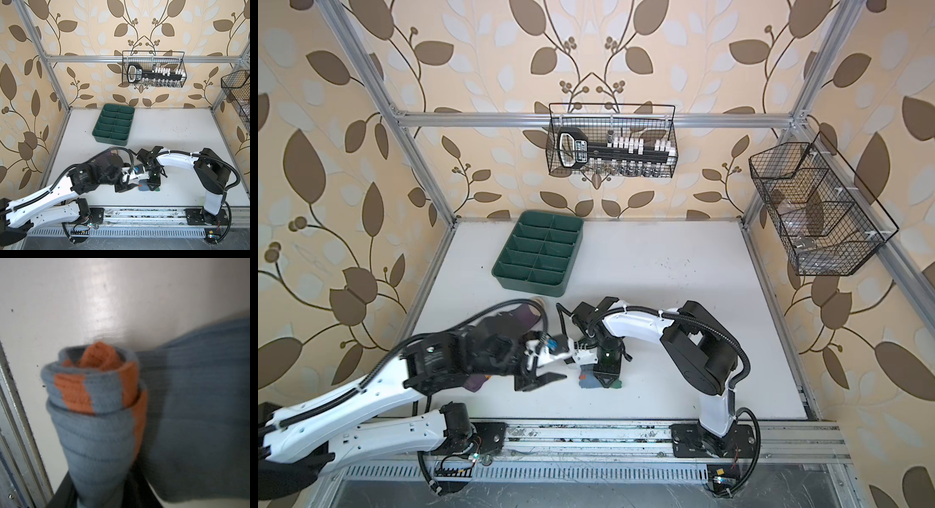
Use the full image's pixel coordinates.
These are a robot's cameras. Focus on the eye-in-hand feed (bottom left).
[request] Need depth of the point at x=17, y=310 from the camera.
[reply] 0.080 m.
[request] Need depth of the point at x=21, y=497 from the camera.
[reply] 0.193 m.
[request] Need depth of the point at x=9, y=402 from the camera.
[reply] 0.114 m.
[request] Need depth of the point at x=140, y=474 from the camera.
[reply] 0.074 m.
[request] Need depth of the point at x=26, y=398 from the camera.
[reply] 0.110 m.
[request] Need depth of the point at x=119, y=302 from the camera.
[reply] 0.067 m.
